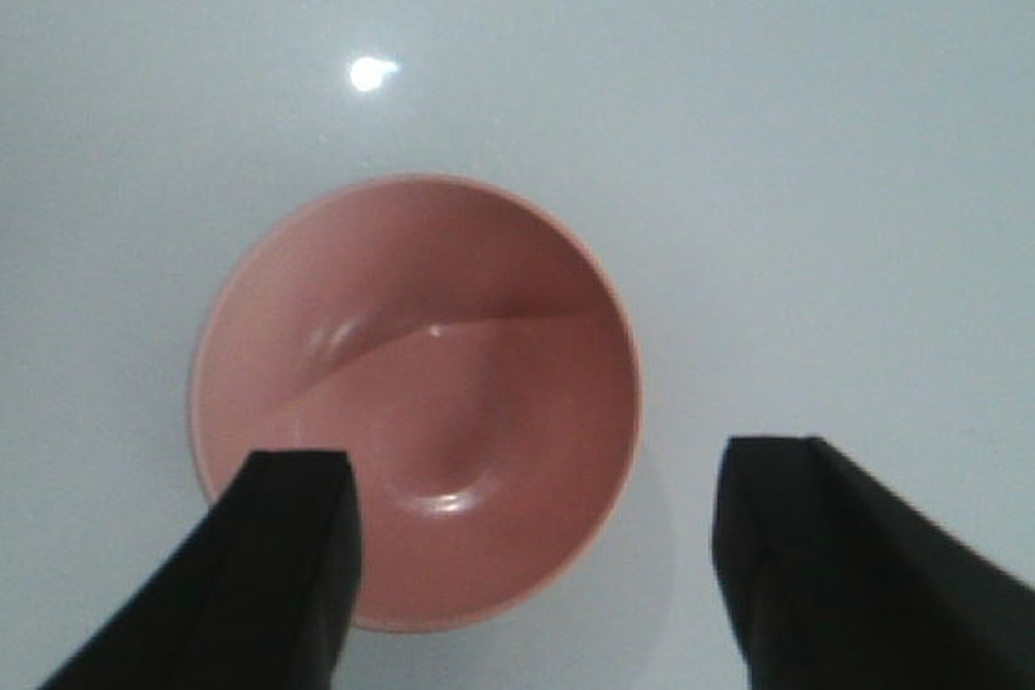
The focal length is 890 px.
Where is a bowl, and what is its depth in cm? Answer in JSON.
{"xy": [420, 327], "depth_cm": 32.1}
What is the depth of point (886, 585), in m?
0.084
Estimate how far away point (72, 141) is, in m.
0.360
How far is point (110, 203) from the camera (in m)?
0.351
